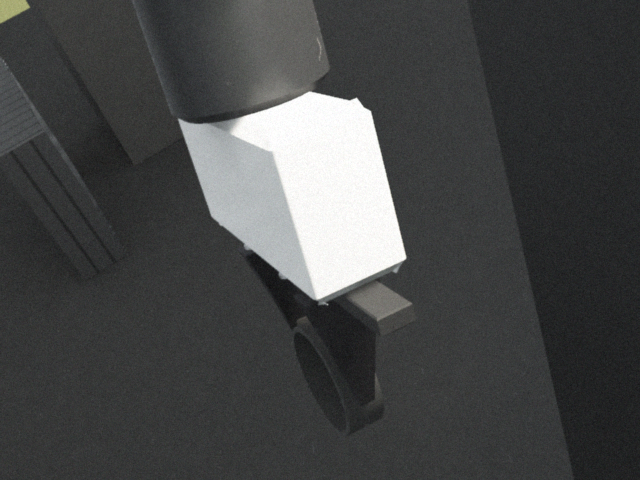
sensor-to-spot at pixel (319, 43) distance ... 23 cm
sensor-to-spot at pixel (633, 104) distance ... 42 cm
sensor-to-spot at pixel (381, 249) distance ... 21 cm
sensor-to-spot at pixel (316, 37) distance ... 22 cm
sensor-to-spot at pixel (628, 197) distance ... 48 cm
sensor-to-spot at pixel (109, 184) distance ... 254 cm
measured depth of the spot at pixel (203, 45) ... 21 cm
